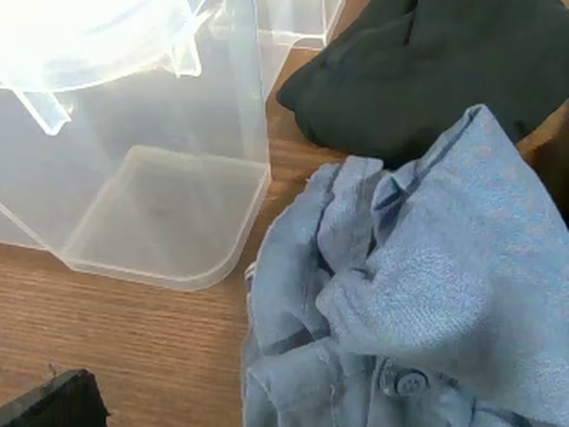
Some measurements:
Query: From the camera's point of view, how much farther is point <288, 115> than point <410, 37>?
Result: Around 1.8 inches deeper.
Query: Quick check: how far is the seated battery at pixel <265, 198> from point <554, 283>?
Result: I can't find the seated battery in this picture.
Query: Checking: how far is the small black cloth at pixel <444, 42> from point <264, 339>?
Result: I get 6.3 inches.
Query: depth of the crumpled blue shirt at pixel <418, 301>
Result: About 6.2 inches.
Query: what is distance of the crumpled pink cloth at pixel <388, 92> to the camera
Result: This photo doesn't show any crumpled pink cloth.
